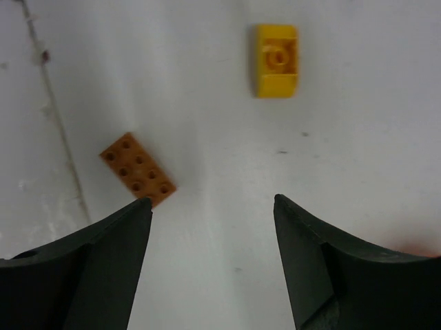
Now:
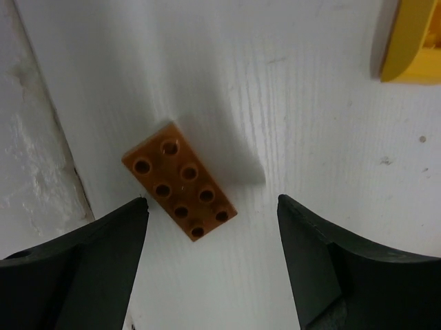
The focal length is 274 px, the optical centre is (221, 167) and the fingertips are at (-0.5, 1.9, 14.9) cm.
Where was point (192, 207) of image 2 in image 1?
[144, 183]
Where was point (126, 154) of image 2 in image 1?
[102, 151]
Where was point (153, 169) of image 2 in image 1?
[117, 158]
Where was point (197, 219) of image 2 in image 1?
[148, 193]
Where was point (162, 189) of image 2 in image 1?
[123, 171]
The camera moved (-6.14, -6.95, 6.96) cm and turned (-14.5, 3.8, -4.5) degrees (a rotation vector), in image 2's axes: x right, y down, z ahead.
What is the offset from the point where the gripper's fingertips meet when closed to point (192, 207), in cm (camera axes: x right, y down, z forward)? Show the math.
Same point in image 1: (144, 183)
Lens distortion: small
Without the rotation = (144, 183) rotated by (14.5, -3.8, 4.5) degrees = (124, 105)
Disparity in y = 105 − 207 = -102 px
Pixels from centre = 105 − 167 = -62 px
Depth = (focal length × move down − pixels from centre × move ahead) ÷ disparity = (274 × (-6.95) − (-62) × 6.96) ÷ (-102) = (-1904.3 − (-431.52)) ÷ (-102) = -1472.78 ÷ (-102) = 14.4 cm
Right of the camera = (x − centre x) × depth ÷ focal length = (192 − 221) × 14.4 ÷ 274 = -1.5 cm
Down from the camera = (y − centre y) × depth ÷ focal length = (207 − 167) × 14.4 ÷ 274 = 2.1 cm
Offset = (right, down, depth) − fingertips = (-1.5, 2.1, 14.4) − (-0.5, 1.9, 14.9) = (-1.0, 0.2, -0.5) cm
Between the fingers? yes
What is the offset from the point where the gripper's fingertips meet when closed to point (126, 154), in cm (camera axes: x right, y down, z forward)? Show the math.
Same point in image 1: (102, 151)
Lens distortion: small
Without the rotation = (102, 151) rotated by (14.5, -3.8, 4.5) degrees = (77, 66)
Disparity in y = 66 − 154 = -88 px
Pixels from centre = 66 − 167 = -101 px
Depth = (focal length × move down − pixels from centre × move ahead) ÷ disparity = (274 × (-6.95) − (-101) × 6.96) ÷ (-88) = (-1904.3 − (-702.96)) ÷ (-88) = -1201.34 ÷ (-88) = 13.7 cm
Right of the camera = (x − centre x) × depth ÷ focal length = (126 − 221) × 13.7 ÷ 274 = -4.8 cm
Down from the camera = (y − centre y) × depth ÷ focal length = (154 − 167) × 13.7 ÷ 274 = -0.7 cm
Offset = (right, down, depth) − fingertips = (-4.8, -0.7, 13.7) − (-0.5, 1.9, 14.9) = (-4.3, -2.6, -1.2) cm
Between the fingers? no
